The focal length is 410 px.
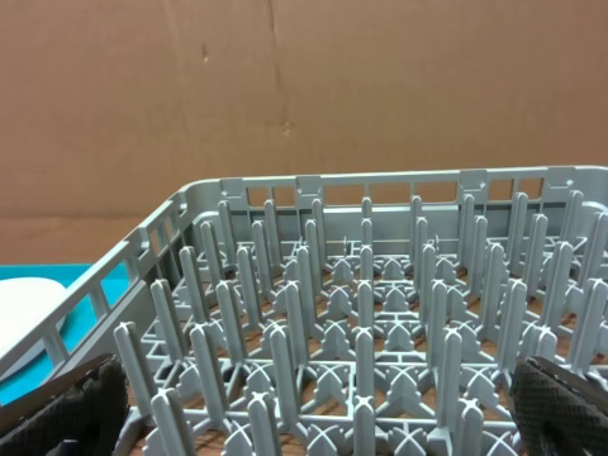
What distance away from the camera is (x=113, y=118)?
0.63 m

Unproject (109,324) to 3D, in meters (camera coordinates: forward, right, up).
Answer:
(0.329, -0.153, -0.076)

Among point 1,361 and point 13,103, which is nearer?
point 1,361

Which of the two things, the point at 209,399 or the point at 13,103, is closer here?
the point at 209,399

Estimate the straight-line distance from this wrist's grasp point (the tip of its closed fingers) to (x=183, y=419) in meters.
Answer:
0.16

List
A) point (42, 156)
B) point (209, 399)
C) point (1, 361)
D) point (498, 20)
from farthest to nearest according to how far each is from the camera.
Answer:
point (42, 156) > point (498, 20) > point (209, 399) > point (1, 361)

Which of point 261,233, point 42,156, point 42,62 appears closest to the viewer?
point 261,233

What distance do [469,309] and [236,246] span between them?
0.896 ft

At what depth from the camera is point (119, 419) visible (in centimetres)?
9.5

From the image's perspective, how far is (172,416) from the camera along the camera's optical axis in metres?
0.21

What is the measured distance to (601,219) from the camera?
14.32 inches

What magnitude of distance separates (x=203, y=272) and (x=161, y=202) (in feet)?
0.84

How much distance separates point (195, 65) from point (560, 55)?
1.554ft

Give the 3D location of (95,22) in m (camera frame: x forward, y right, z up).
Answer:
(0.573, -0.287, 0.284)

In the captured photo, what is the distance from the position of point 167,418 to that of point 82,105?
0.57m

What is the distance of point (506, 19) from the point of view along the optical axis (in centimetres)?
48.5

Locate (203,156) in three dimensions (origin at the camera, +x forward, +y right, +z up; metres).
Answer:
(0.628, -0.151, 0.108)

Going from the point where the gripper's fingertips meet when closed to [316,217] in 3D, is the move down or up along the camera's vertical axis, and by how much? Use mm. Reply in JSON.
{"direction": "up", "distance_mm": 47}

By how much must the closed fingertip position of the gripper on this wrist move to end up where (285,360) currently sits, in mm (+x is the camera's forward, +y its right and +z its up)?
(160, -14, -47)

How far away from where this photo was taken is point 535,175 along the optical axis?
0.44 metres

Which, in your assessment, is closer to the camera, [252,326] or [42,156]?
[252,326]

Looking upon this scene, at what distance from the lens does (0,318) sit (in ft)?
1.39

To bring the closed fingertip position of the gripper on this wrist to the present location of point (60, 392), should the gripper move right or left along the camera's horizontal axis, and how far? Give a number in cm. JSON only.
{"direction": "left", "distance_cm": 4.7}

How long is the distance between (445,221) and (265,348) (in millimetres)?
252

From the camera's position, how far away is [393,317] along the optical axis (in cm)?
37.3

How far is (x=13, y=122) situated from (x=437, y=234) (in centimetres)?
67.1

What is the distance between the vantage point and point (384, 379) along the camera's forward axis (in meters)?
0.30
